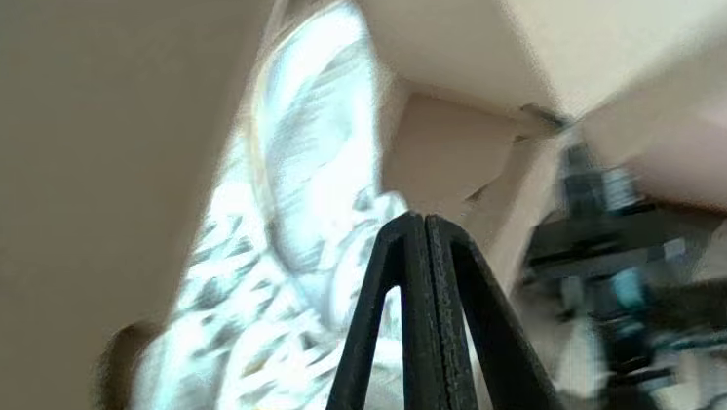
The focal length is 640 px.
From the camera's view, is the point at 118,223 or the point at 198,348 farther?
the point at 198,348

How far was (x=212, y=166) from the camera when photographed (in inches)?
6.55

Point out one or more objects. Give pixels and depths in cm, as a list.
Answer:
- shoes (290, 225): 32.6 cm

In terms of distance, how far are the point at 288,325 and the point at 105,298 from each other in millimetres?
128

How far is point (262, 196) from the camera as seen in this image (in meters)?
0.31

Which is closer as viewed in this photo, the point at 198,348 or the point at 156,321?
the point at 156,321

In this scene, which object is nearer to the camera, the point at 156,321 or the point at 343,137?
the point at 156,321

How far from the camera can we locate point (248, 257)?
27.5 centimetres

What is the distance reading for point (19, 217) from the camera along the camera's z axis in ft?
0.62

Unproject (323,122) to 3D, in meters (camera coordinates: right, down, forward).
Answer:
(-0.020, -0.039, 0.313)

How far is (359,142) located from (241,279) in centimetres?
10.8

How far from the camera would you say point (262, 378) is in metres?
0.28

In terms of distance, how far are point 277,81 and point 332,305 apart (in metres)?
0.12

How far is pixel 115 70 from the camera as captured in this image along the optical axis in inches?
7.21

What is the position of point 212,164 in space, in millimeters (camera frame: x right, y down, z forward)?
(-39, -10, 166)

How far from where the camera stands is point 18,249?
7.37 inches

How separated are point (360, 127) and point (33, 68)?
6.86 inches

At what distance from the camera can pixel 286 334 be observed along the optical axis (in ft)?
0.95
